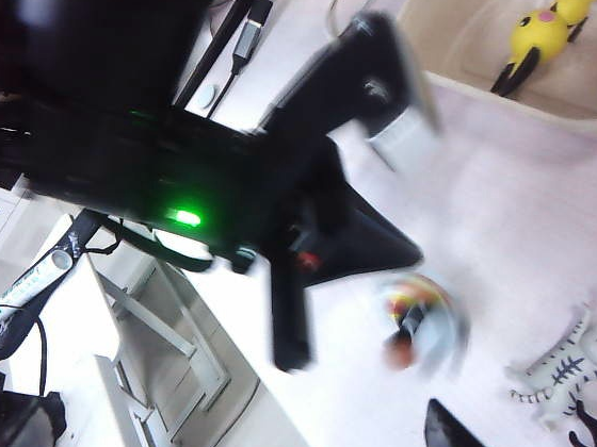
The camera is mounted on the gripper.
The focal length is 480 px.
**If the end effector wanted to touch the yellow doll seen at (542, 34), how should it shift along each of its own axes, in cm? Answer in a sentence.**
Using the gripper's own axes, the move from the fingertips to the yellow doll seen at (542, 34) is 15.4 cm to the right, 2.7 cm up and 24.0 cm forward.

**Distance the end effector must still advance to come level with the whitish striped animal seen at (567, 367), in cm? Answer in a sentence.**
The fingertips would come level with the whitish striped animal seen at (567, 367) after a forward move of 10.8 cm.

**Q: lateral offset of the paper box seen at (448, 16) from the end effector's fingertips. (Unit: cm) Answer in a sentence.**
The left-right offset of the paper box seen at (448, 16) with respect to the end effector is 12.1 cm to the right.

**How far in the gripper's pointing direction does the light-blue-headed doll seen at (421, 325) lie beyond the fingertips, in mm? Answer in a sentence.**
The forward distance from the fingertips along the approach axis to the light-blue-headed doll seen at (421, 325) is 158 mm.

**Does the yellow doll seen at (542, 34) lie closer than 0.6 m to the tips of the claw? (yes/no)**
Yes.

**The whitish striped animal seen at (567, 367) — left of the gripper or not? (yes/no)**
No.

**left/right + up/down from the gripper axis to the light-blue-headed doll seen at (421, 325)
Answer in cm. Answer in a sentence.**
The sideways and vertical offset from the gripper's axis to the light-blue-headed doll seen at (421, 325) is 9.0 cm to the right and 12.6 cm down.

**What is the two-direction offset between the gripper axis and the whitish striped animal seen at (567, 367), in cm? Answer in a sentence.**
In gripper coordinates, pointing the fingers straight at the whitish striped animal seen at (567, 367) calls for a shift of 14.7 cm to the right and 10.6 cm down.

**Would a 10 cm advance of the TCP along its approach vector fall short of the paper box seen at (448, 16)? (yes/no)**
Yes.

